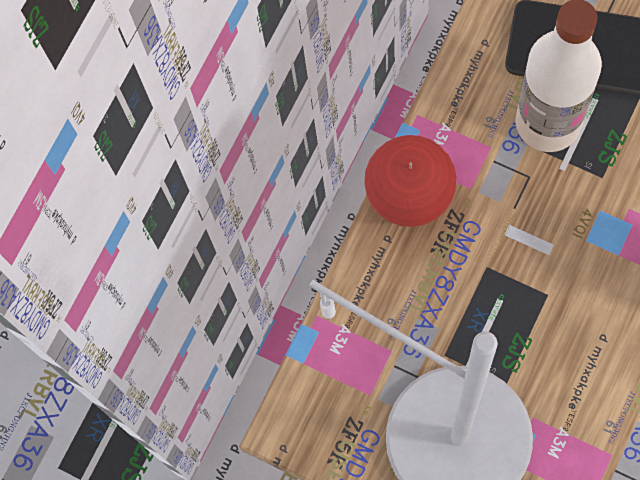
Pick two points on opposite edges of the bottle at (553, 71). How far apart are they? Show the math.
True span ≈ 5.9 cm
Edges: (527, 63), (595, 86)
Apparent span = √((595 − 527)² + (86 − 63)²) = 72 px
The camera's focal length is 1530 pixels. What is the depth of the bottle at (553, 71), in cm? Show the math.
Depth = focal length × true span / apparent span = 1530 × 5.9 / 72 = 125.4 cm
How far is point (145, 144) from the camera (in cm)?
125.5
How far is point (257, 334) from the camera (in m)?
2.113
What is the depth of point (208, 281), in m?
1.688
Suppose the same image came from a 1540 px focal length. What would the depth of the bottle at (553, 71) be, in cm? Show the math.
Depth = focal length × true span / apparent span = 1540 × 5.9 / 72 = 126.2 cm
